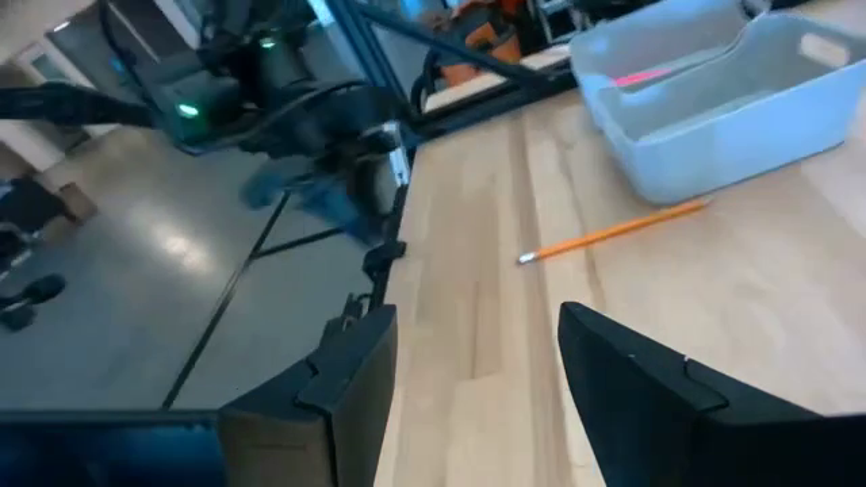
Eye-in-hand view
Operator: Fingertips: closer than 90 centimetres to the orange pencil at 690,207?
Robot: yes
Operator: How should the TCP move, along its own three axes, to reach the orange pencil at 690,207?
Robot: right 22.5 centimetres, down 5.2 centimetres and forward 29.3 centimetres
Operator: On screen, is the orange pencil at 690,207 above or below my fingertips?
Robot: above
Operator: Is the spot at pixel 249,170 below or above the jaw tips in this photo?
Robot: above
